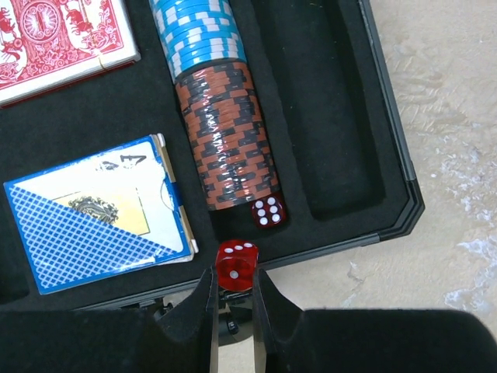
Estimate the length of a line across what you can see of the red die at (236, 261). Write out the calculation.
Real size: about 2.2 cm
Endpoints: (231, 290), (240, 240)
Apparent size = sqrt((240 - 231)^2 + (290 - 240)^2) = 51 px
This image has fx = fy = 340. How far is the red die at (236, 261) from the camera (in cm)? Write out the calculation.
Depth = focal length * real size / apparent size = 340 * 2.2 / 51 = 14.7 cm
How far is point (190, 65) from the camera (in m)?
0.159
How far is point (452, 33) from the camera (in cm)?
21.2
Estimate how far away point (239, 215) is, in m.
0.191
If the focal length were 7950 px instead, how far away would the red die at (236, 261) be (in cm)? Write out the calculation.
Depth = focal length * real size / apparent size = 7950 * 2.2 / 51 = 342.9 cm
